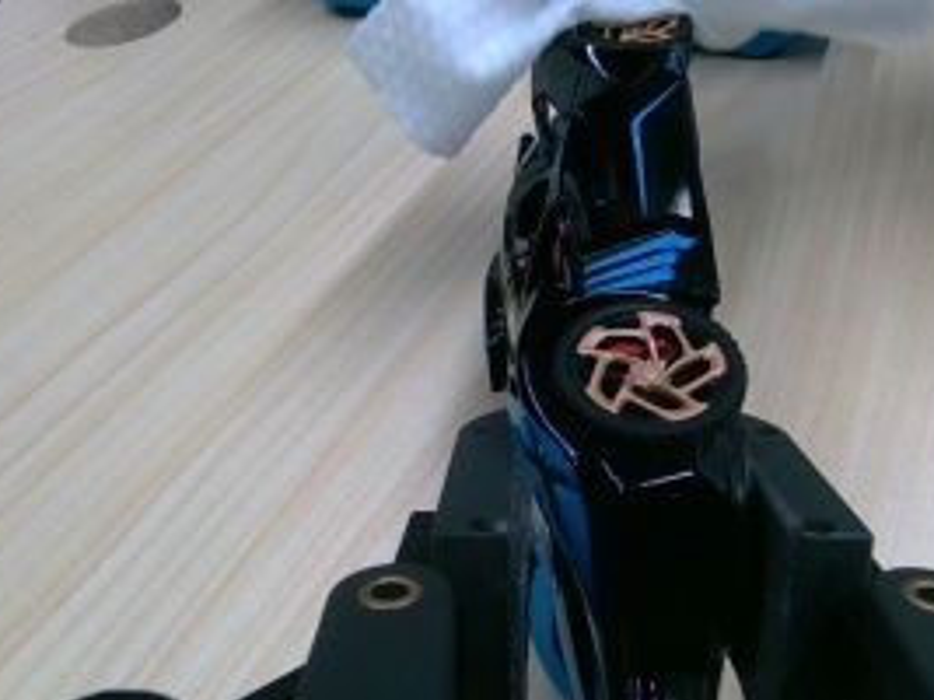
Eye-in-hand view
In the image, does the white wipe appear up or down from the wheel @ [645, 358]? Up.
To reach the white wipe, does the wheel need to go left or right, judging by the image? Left.
Is the wheel under 8 millimeters wide? Write 1 for yes and 0 for no. 0
